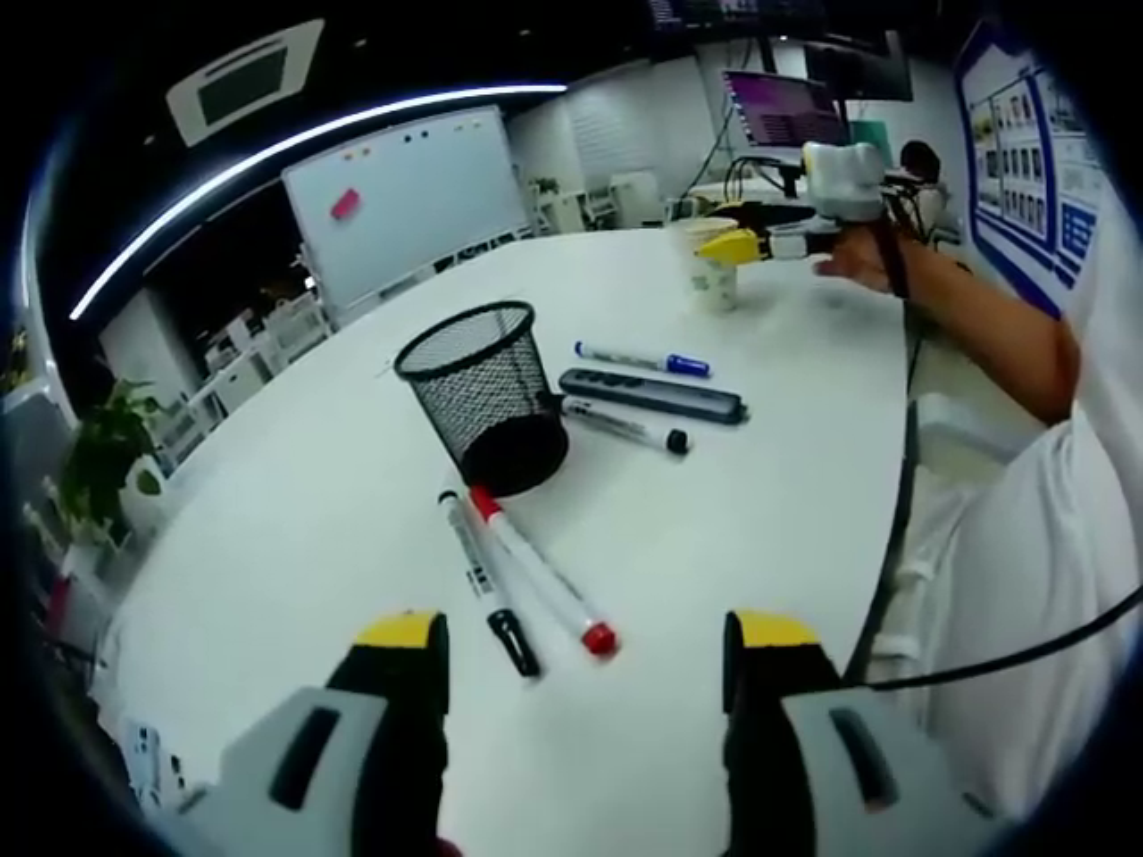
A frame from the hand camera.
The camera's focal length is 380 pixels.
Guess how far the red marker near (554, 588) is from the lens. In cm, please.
16.4
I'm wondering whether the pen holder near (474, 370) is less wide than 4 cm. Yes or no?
no
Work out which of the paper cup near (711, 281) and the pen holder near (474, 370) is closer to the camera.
pen holder
